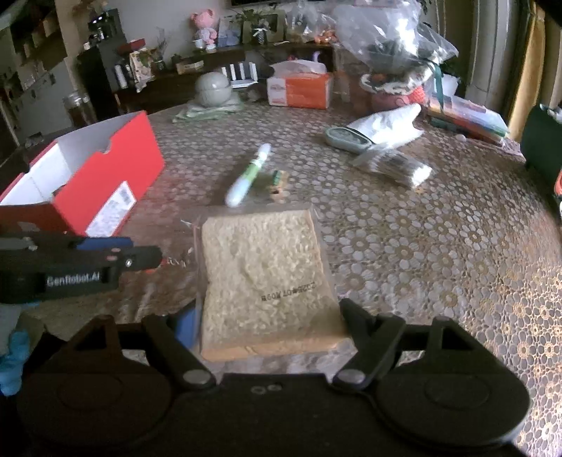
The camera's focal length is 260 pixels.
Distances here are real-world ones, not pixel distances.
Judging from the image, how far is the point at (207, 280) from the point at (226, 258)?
approximately 0.018 m

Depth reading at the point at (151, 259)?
approximately 0.177 m

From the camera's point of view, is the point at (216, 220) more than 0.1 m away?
yes

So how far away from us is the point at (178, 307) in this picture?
approximately 0.229 m

